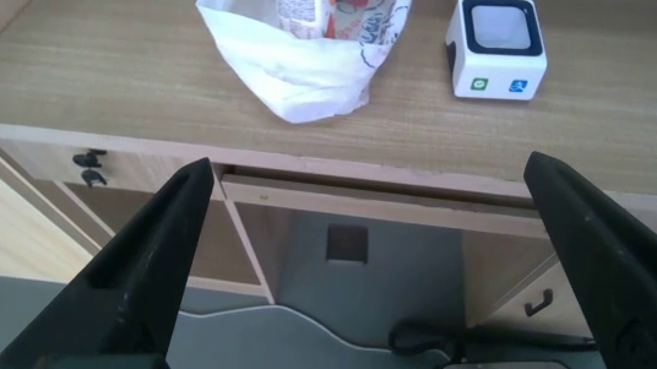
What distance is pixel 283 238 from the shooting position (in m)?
1.020

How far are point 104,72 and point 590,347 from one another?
1.310m

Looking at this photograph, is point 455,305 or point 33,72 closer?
point 33,72

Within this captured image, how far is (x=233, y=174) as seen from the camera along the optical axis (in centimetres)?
52.2

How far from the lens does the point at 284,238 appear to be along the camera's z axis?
3.348 feet

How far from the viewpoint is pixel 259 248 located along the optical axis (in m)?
0.767

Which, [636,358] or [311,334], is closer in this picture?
[636,358]

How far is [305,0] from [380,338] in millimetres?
811

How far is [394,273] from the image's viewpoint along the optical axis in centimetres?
106.7

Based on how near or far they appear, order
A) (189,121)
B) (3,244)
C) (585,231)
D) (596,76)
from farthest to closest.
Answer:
1. (3,244)
2. (596,76)
3. (189,121)
4. (585,231)

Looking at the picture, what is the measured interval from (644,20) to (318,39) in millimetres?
496

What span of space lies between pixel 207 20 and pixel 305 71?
0.379 ft

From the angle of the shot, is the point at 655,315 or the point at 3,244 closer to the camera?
the point at 655,315

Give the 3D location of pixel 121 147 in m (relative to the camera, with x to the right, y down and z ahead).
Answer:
(-0.227, -0.040, 0.442)

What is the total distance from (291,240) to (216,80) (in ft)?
2.295

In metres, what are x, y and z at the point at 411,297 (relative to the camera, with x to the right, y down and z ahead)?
(0.213, 0.290, 1.030)

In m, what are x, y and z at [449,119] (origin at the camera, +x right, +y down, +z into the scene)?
(0.136, -0.073, 0.452)

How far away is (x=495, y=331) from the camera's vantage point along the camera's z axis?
3.148ft

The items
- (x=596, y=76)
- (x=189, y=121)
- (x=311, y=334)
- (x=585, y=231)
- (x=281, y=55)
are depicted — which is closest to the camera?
(x=585, y=231)

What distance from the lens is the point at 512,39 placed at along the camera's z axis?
442mm

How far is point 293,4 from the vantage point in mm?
418

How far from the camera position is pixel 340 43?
404mm

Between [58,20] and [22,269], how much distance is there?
0.668 meters
